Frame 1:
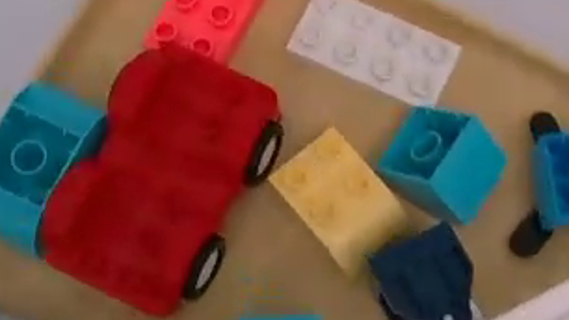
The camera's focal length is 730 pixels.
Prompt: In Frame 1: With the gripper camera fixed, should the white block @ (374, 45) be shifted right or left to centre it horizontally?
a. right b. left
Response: b

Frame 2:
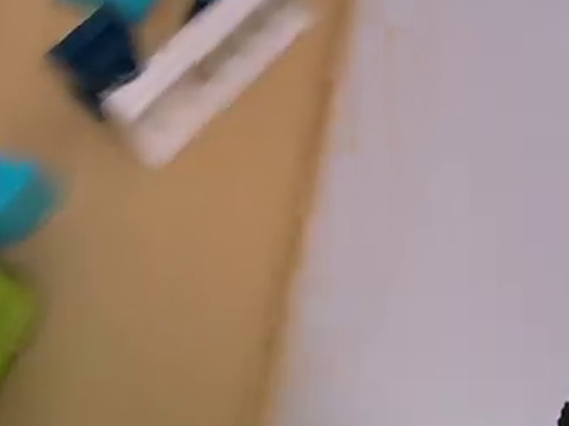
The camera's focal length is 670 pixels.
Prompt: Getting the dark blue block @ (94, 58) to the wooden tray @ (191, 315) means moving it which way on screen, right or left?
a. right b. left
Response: a

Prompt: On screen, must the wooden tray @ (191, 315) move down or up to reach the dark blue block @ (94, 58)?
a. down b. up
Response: b

